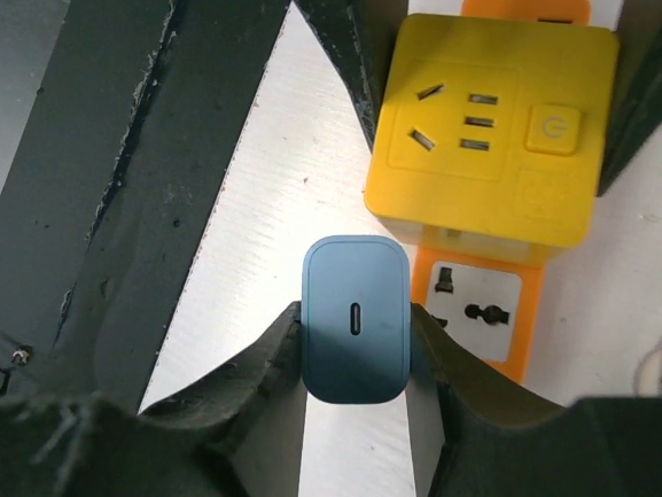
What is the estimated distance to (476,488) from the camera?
0.06 metres

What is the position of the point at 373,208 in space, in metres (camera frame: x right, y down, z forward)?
(0.012, -0.011, 0.138)

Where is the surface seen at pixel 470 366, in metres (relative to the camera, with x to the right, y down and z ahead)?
(0.027, 0.022, 0.092)

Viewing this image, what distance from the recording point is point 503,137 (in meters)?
0.13

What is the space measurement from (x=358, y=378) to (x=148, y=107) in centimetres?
20.5

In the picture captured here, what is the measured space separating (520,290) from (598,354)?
0.04 metres

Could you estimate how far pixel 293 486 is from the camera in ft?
0.37

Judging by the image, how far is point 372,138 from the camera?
157 mm

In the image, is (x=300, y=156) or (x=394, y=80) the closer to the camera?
(x=394, y=80)

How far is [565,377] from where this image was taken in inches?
7.90

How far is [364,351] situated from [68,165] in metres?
0.23

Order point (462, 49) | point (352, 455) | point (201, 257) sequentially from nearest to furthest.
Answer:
1. point (462, 49)
2. point (352, 455)
3. point (201, 257)

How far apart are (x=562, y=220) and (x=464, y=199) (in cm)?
2.6

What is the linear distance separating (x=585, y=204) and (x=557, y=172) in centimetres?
1.1

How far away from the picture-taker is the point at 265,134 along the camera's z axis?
0.807 ft

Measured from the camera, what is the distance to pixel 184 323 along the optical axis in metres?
0.25

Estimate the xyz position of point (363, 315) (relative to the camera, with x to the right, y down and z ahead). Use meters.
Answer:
(0.009, 0.017, 0.128)

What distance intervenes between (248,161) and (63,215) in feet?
0.37

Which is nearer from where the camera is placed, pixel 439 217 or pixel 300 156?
pixel 439 217

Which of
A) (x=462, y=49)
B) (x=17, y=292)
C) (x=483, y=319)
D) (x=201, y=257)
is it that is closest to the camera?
(x=462, y=49)

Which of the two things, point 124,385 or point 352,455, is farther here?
point 124,385

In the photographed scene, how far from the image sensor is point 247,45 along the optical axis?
0.826 ft

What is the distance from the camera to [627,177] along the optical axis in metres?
0.20
